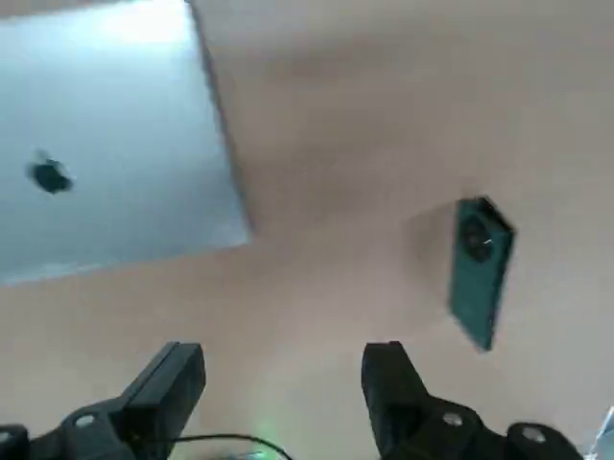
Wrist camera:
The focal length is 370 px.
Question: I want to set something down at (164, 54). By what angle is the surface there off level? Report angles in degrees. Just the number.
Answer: 1

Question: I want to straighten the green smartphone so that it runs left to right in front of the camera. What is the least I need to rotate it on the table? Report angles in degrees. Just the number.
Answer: 83

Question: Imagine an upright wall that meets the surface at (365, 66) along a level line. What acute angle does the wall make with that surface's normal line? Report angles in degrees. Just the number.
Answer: 0

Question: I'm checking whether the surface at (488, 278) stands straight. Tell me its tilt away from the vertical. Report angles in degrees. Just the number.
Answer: 12

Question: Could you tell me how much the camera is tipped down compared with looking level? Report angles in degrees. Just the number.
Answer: 59

